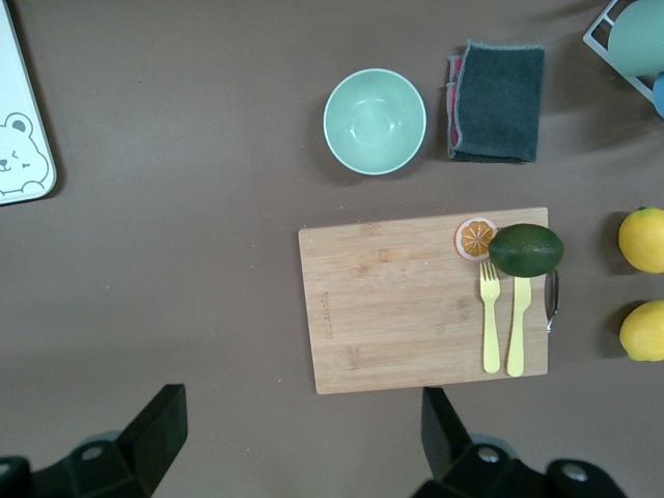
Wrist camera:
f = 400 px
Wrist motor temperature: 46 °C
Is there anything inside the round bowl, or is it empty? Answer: It's empty.
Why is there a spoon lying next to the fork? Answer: It's a knife, not a spoon.
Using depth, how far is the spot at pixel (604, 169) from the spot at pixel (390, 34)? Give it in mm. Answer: 331
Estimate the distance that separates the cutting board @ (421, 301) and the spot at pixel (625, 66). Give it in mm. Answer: 362
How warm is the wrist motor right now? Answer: The wrist motor is at 46 °C.
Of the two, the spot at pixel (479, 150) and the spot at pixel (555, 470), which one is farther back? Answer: spot at pixel (479, 150)
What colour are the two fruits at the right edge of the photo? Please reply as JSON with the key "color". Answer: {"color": "yellow"}
